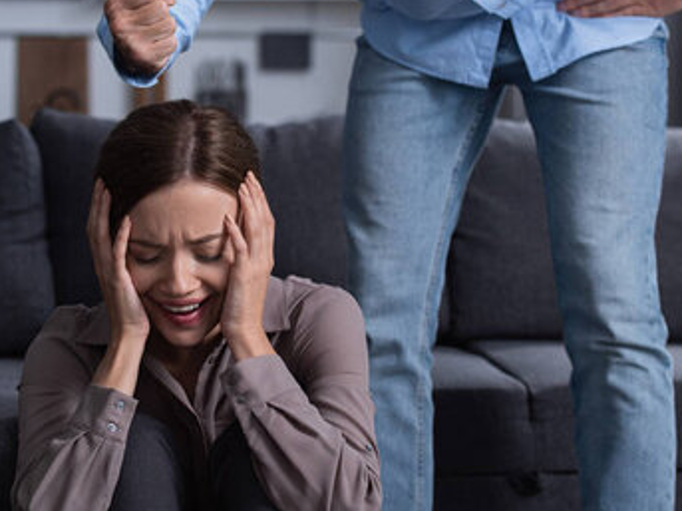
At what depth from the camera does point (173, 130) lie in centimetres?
129

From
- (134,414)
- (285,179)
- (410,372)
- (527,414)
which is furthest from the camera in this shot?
(285,179)

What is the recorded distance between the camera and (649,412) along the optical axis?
4.62 ft

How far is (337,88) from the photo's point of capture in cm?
592

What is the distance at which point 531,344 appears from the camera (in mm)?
2084

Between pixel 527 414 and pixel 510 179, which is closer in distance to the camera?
pixel 527 414

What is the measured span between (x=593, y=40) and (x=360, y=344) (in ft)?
1.53

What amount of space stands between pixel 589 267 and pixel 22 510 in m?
0.69

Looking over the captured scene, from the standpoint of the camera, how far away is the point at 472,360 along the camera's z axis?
1930mm

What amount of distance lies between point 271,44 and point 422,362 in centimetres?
452

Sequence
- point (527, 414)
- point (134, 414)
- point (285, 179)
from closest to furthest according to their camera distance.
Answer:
point (134, 414) < point (527, 414) < point (285, 179)

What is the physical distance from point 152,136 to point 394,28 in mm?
374

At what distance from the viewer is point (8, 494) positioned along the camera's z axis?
147 cm

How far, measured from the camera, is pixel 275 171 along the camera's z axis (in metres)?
2.16

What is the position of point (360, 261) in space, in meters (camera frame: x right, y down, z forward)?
(0.02, 0.01, 1.46)

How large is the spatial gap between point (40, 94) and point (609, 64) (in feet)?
15.2

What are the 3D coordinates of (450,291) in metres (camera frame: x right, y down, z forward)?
(0.20, 0.07, 2.20)

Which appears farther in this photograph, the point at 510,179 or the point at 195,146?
the point at 510,179

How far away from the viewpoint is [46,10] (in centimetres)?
579

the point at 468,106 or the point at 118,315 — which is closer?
the point at 118,315

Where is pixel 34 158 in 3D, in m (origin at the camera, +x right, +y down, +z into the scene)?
(-0.56, -0.18, 2.14)

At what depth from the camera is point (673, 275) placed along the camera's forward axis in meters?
2.18

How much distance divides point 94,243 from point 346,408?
0.33 meters
